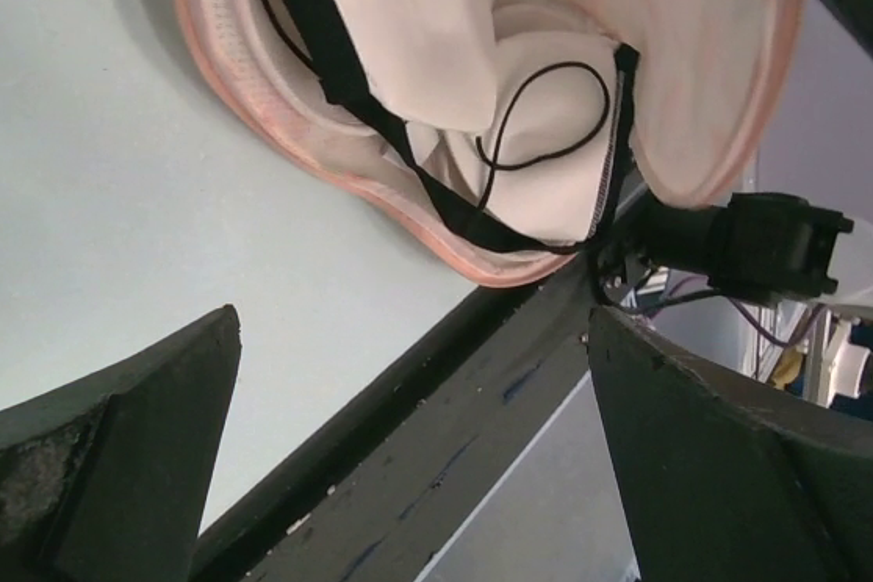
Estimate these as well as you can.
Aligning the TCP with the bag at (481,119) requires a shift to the right.
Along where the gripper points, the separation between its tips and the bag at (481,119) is 14.8cm.
